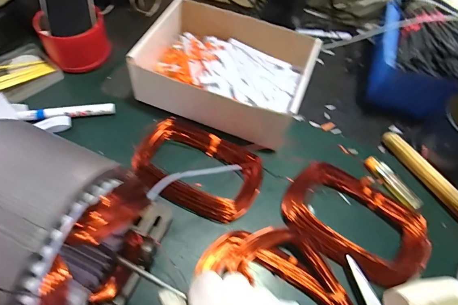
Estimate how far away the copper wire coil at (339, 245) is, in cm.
38.6
